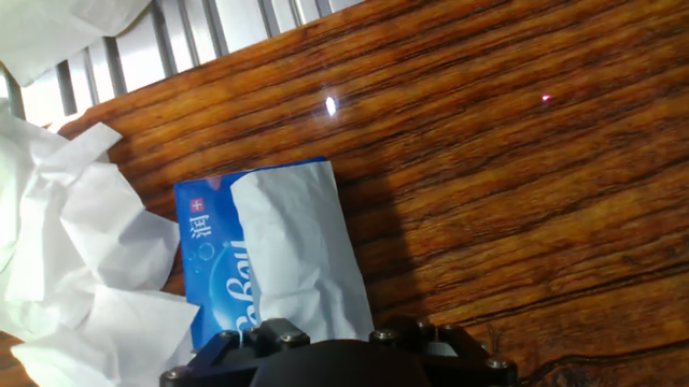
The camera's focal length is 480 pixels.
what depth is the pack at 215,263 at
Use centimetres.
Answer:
About 28.1 cm
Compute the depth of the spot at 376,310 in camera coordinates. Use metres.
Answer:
About 0.316 m
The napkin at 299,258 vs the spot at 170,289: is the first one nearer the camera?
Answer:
Yes
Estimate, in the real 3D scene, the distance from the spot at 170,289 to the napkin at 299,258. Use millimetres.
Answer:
About 122 mm
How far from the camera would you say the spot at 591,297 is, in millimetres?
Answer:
About 305 mm
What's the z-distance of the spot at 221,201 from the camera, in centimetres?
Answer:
About 28.5 cm
